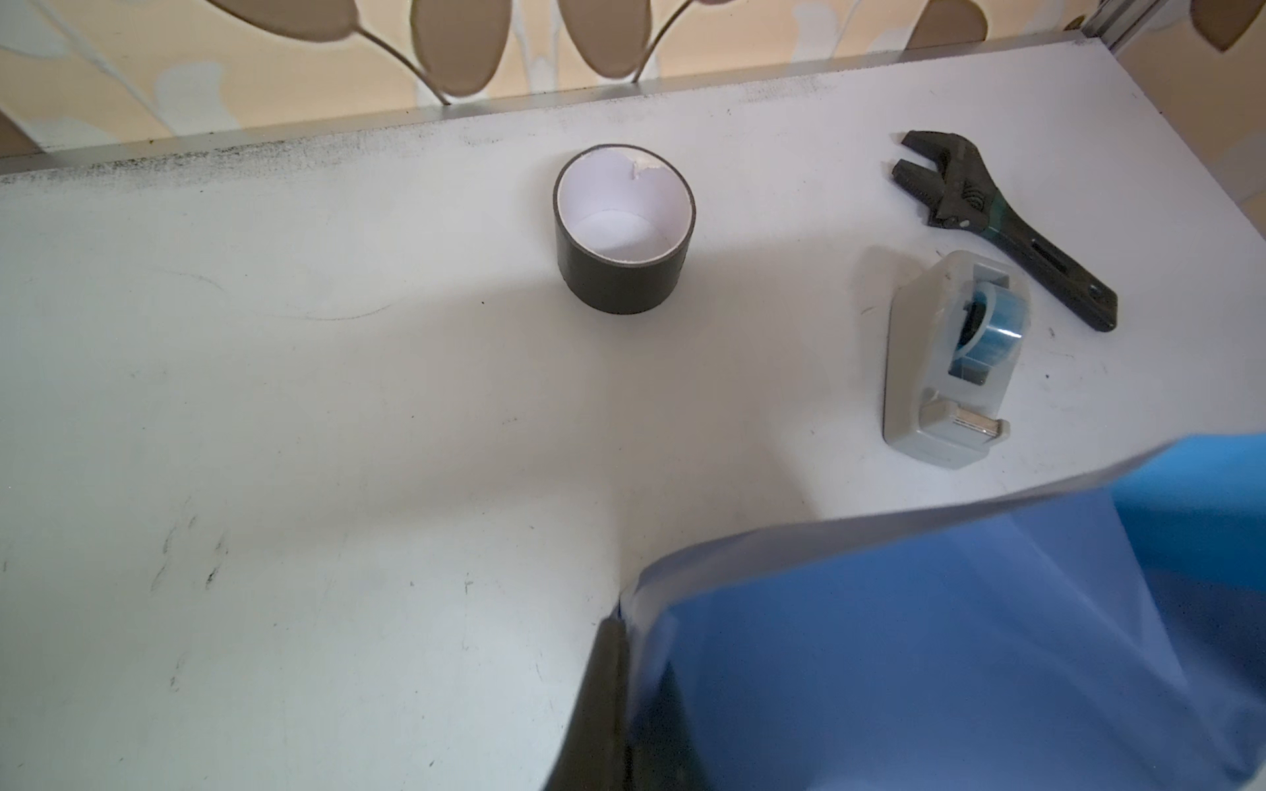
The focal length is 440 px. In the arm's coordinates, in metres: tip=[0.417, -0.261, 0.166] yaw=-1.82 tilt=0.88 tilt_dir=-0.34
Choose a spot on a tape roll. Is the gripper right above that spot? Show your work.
Tape roll: pixel (624, 229)
Going straight down, the gripper lands at: (595, 620)
Offset right in the picture ≈ 0.012 m
Offset up in the picture ≈ 0.231 m
Picture right, in the arm's axes = (cos(yaw), sin(yaw)) = (cos(-1.82), sin(-1.82)) = (-0.247, -0.969)
Picture up, in the arm's axes = (-sin(yaw), cos(yaw)) = (0.969, -0.247)
Move = offset right * picture right + offset up * picture up = 0.012 * (-0.247, -0.969) + 0.231 * (0.969, -0.247) = (0.221, -0.069) m
Goal = tip + move = (0.417, -0.261) + (0.221, -0.069) = (0.638, -0.330) m
Length of the move = sqrt(0.221^2 + (-0.069)^2) = 0.232 m
Lined up (within 0.02 m)? 0.232 >= 0.02, so no
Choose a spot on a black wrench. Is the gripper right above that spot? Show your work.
Black wrench: pixel (1007, 226)
Going straight down, the gripper lands at: (595, 620)
Offset right in the picture ≈ 0.301 m
Offset up in the picture ≈ 0.249 m
Picture right, in the arm's axes = (cos(yaw), sin(yaw)) = (cos(-1.82), sin(-1.82)) = (-0.247, -0.969)
Picture up, in the arm's axes = (-sin(yaw), cos(yaw)) = (0.969, -0.247)
Move = offset right * picture right + offset up * picture up = 0.301 * (-0.247, -0.969) + 0.249 * (0.969, -0.247) = (0.167, -0.353) m
Goal = tip + move = (0.417, -0.261) + (0.167, -0.353) = (0.584, -0.614) m
Length of the move = sqrt(0.167^2 + (-0.353)^2) = 0.391 m
Lined up (within 0.02 m)? 0.391 >= 0.02, so no
